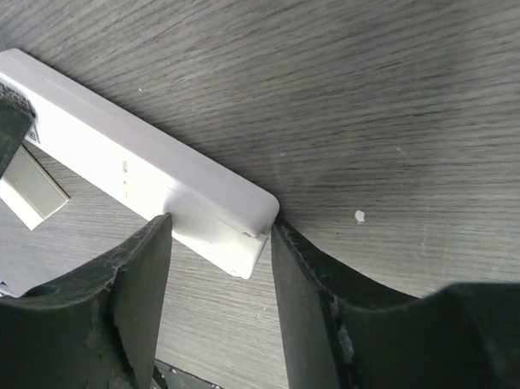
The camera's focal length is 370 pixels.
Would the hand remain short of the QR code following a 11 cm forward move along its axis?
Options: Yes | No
No

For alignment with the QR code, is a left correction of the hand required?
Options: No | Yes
Yes

